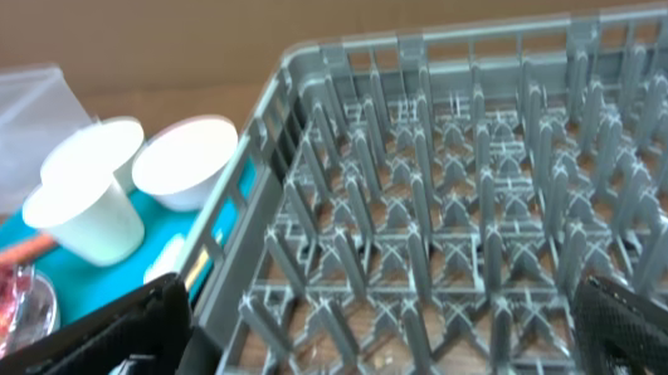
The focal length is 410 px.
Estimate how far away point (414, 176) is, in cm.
31.7
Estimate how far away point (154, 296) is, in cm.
8.1
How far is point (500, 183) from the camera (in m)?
0.399
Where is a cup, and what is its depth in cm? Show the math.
Position in the image: (78, 209)
Edge pixels: (66, 248), (111, 175)
Size in the image = sqrt((111 - 66)^2 + (248 - 175)^2) = 86 px
Actual size ≈ 7.9 cm
Depth = focal length * actual size / size in the image = 410 * 7.9 / 86 = 37.7 cm
